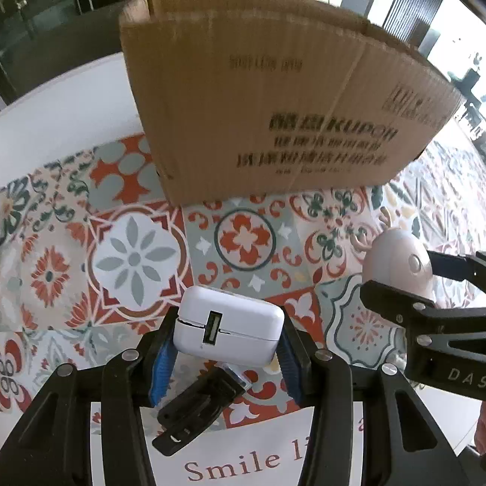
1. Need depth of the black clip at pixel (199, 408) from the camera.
around 0.114 m
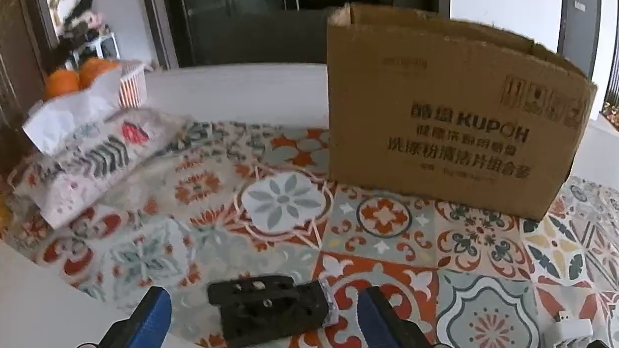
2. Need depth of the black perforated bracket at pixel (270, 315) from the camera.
around 0.166 m
